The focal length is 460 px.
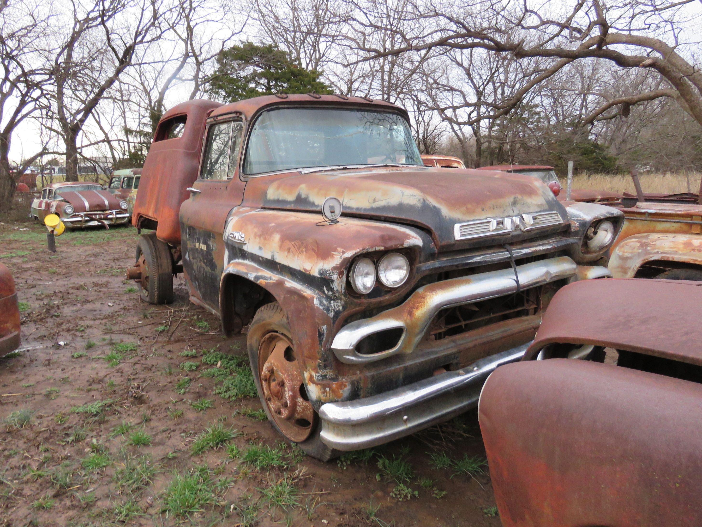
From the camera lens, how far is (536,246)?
8.59 ft

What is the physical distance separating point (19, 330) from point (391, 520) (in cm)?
330

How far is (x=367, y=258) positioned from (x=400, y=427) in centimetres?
78

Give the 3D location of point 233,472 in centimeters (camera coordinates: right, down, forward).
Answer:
(-64, 114, 250)

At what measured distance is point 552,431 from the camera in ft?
4.12

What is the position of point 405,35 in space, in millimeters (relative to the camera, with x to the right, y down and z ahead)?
(1384, -5817, 11540)

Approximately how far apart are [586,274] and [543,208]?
576 millimetres

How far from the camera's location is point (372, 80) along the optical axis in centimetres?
1814

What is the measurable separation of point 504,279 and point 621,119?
18.6 meters

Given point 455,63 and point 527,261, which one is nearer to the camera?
point 527,261

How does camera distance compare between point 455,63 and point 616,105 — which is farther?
point 455,63

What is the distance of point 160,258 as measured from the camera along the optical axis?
5217mm

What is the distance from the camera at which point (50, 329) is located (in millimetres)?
4719

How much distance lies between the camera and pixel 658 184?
1621 centimetres

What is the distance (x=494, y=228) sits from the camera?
7.87ft

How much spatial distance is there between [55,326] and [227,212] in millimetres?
2919

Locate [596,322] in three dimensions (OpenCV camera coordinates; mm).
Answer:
(802, 191, 1527)

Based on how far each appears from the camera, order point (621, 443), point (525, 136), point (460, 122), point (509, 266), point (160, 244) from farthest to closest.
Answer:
point (525, 136) → point (460, 122) → point (160, 244) → point (509, 266) → point (621, 443)

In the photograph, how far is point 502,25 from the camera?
37.6 feet

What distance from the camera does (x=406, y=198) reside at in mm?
2351

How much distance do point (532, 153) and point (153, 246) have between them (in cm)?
1577

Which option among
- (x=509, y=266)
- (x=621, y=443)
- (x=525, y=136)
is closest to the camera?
(x=621, y=443)

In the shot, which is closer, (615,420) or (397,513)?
(615,420)
